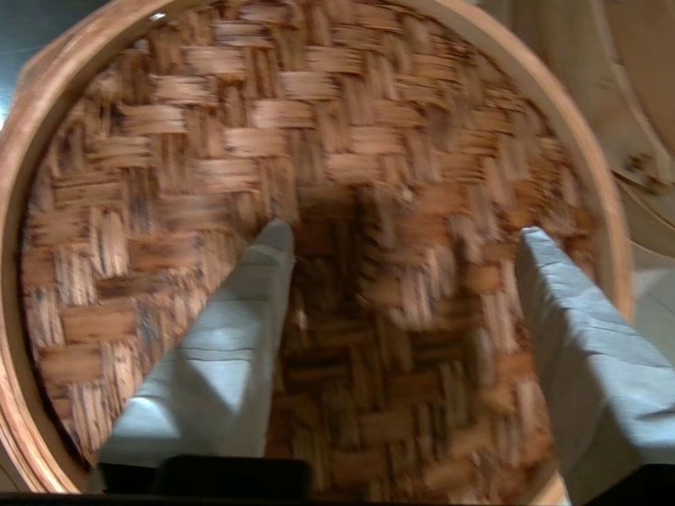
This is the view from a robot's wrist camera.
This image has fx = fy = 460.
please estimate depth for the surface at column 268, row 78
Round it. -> About 19 cm.
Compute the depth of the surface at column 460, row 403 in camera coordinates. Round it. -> About 19 cm.
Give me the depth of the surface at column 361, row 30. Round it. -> About 21 cm.
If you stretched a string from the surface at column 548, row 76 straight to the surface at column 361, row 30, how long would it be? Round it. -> About 9 cm.
